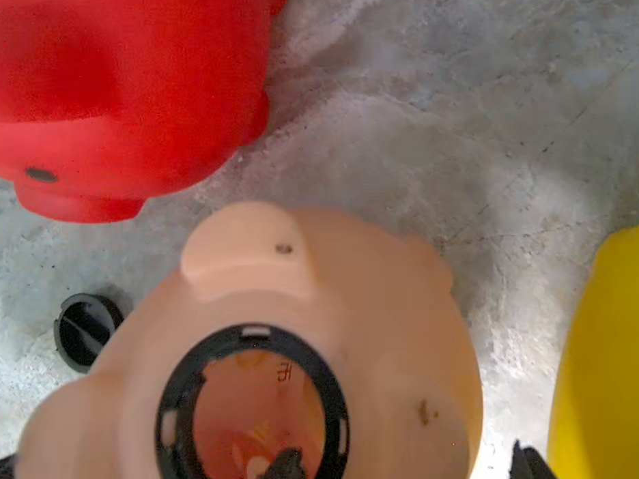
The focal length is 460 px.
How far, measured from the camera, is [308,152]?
0.194 m

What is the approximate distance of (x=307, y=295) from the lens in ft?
0.350

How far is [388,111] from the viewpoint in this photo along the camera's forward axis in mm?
180

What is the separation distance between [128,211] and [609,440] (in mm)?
155

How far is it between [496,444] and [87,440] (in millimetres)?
139

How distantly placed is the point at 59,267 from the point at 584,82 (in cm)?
24.5

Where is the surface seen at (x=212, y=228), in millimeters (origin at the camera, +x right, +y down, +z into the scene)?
(-23, -3, 108)

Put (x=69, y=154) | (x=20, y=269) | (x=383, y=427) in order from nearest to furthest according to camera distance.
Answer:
(x=383, y=427)
(x=69, y=154)
(x=20, y=269)

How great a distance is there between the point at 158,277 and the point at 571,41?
196 mm

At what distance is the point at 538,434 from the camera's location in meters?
0.169

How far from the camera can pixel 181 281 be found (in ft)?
0.395

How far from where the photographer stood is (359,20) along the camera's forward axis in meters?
0.181

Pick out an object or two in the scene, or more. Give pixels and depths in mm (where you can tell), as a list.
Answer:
- red piggy bank (62, 6): 117 mm
- peach-pink piggy bank (404, 346)

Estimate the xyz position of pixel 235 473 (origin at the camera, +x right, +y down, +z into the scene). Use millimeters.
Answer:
(-18, 49, 112)

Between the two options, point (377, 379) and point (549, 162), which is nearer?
point (377, 379)

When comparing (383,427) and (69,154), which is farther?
(69,154)

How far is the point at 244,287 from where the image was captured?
0.109 metres

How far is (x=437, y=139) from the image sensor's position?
0.173 metres
